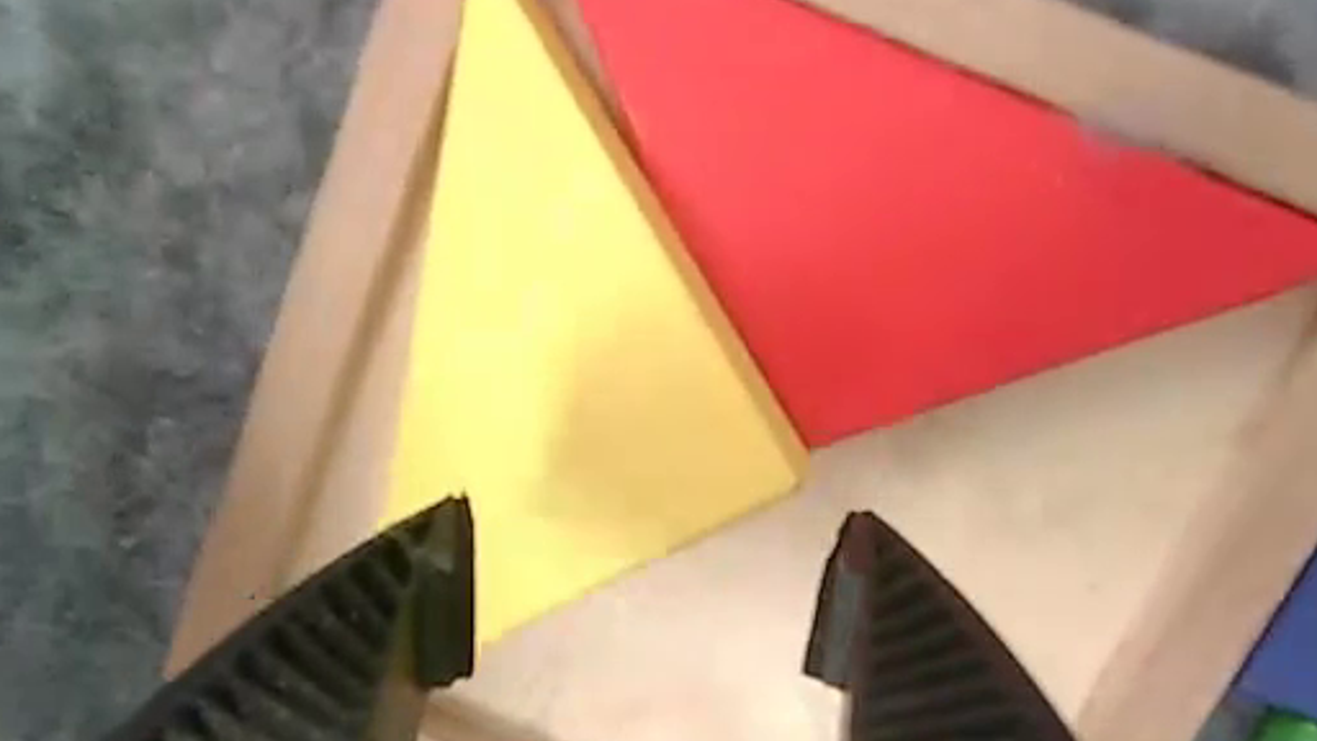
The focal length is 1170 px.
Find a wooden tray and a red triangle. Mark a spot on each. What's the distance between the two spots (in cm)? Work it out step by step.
Wooden tray: at (1122, 505), depth ≈ 13.6 cm
Red triangle: at (917, 237), depth ≈ 12.8 cm
Gap across the image ≈ 4.0 cm
Depth gap = 13.6 - 12.8 = 0.8 cm
Distance = sqrt(gap across the image^2 + depth gap^2) = sqrt(4.0^2 + 0.8^2) = 4.1 cm
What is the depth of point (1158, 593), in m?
0.137
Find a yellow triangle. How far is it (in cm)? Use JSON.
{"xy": [585, 392], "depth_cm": 13.5}
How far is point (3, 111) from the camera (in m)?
0.144
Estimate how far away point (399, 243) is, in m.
0.141
